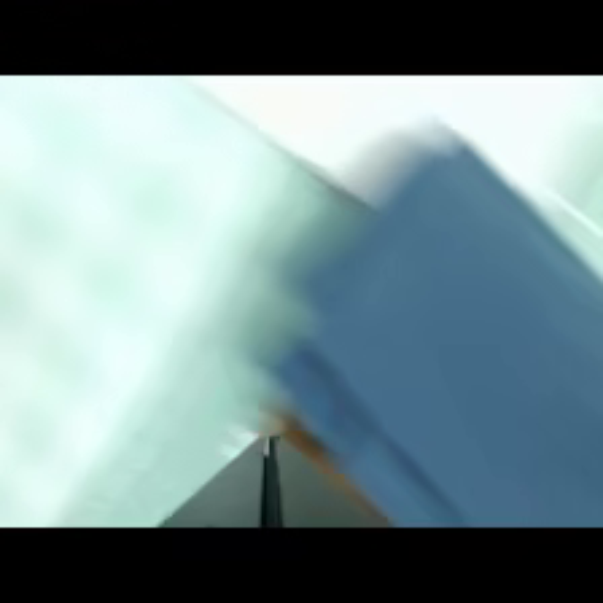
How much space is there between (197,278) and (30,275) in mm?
150

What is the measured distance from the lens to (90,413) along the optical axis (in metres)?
0.526

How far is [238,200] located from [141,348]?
14.4cm

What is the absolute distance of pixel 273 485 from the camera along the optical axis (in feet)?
0.559

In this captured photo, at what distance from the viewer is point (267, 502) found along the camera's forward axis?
17.1cm

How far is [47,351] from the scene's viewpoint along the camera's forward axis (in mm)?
530

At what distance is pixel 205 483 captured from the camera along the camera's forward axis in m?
0.495

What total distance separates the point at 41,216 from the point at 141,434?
0.198 m

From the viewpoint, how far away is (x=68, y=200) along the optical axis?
49.8 cm

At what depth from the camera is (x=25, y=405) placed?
1.791 ft

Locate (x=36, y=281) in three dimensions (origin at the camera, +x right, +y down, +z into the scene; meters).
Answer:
(-0.190, -0.045, 0.521)

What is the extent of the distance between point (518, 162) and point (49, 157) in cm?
35.0

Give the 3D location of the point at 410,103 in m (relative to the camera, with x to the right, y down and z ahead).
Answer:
(0.102, -0.159, 0.424)

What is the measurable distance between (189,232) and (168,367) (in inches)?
4.29

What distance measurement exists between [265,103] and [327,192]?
79 millimetres

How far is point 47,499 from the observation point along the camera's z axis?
1.798 ft

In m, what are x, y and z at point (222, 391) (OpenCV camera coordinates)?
(-0.031, 0.045, 0.485)

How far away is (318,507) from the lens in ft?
0.460
